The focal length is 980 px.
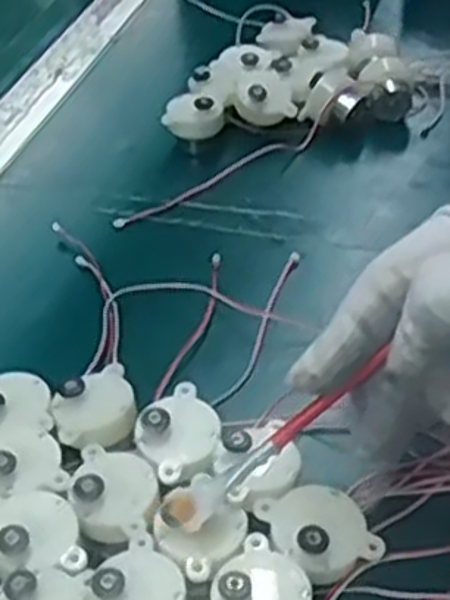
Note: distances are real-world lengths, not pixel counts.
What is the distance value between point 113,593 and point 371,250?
243mm

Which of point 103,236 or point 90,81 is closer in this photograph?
point 103,236

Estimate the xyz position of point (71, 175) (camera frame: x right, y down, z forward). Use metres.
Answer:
(-0.087, -0.070, 0.554)

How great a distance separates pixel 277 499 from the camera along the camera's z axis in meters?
0.339

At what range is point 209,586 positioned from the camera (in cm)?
31.4

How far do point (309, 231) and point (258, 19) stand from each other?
0.203m

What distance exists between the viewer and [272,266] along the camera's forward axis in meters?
0.481

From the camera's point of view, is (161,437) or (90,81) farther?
(90,81)

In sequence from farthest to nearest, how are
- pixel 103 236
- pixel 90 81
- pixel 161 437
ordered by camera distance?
pixel 90 81 > pixel 103 236 > pixel 161 437

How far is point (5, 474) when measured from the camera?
1.146ft

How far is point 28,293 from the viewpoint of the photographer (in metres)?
0.473

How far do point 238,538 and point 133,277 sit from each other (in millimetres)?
174

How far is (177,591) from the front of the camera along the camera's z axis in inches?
12.37

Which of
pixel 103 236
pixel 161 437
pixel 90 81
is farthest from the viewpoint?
pixel 90 81

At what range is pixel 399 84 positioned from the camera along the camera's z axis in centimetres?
57.6

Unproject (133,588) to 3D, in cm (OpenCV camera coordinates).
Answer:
(-3.0, 9.5, 31.7)

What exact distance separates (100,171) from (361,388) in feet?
0.891

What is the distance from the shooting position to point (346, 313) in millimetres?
320

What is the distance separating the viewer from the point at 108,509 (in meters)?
0.340

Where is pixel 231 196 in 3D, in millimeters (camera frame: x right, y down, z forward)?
(3, -55, 529)

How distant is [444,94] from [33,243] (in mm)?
270

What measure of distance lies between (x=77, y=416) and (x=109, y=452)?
0.91 inches

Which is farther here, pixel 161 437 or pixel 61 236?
pixel 61 236
